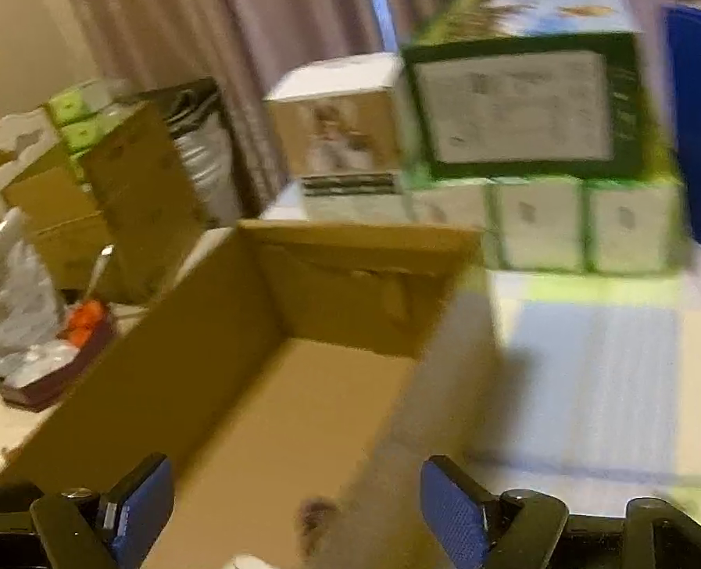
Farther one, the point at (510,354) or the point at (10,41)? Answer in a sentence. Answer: Given the point at (510,354) and the point at (10,41), the farther one from the lens is the point at (10,41).
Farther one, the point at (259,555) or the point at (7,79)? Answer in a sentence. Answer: Given the point at (259,555) and the point at (7,79), the farther one from the lens is the point at (7,79).
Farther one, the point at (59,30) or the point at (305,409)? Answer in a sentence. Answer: Given the point at (59,30) and the point at (305,409), the farther one from the lens is the point at (59,30).
